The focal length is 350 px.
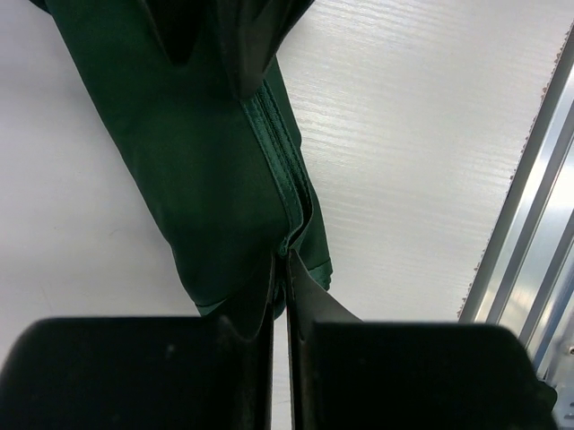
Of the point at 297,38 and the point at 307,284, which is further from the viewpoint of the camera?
the point at 297,38

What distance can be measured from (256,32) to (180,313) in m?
0.157

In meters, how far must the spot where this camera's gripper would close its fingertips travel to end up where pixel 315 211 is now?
0.048

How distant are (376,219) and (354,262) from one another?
0.096 ft

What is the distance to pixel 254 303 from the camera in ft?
0.297

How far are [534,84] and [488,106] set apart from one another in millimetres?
29

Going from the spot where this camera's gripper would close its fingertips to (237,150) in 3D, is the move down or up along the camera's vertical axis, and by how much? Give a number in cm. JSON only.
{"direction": "up", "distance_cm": 4.8}

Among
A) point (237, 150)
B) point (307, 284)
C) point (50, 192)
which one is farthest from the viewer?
point (50, 192)

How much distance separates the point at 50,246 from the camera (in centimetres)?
18.8

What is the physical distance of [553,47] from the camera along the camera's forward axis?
19.3cm

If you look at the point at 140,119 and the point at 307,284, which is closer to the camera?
the point at 307,284

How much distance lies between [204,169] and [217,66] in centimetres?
4.7

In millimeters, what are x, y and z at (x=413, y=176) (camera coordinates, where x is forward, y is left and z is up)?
(202, -72, 24)

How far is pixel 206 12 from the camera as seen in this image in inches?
6.02

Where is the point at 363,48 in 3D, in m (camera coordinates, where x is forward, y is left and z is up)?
(0.181, -0.039, 0.087)

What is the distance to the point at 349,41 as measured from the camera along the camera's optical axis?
180 millimetres

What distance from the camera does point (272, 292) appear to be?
10.4 cm

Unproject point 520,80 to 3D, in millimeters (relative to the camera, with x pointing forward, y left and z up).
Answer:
(196, -131, 77)

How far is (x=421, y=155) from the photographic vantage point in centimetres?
20.0

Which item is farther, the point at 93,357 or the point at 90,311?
the point at 90,311

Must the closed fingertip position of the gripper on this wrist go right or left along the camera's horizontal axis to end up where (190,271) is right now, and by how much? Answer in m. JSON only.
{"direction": "left", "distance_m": 0.043}

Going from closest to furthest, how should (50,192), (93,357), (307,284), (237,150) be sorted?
(93,357) → (307,284) → (237,150) → (50,192)

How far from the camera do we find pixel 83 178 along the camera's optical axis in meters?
0.181

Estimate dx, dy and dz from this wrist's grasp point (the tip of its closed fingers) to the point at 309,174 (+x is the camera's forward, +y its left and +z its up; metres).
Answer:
(0.045, -0.015, 0.042)

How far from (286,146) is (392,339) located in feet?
0.451

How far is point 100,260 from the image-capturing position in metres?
0.192

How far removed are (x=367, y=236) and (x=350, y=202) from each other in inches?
0.95
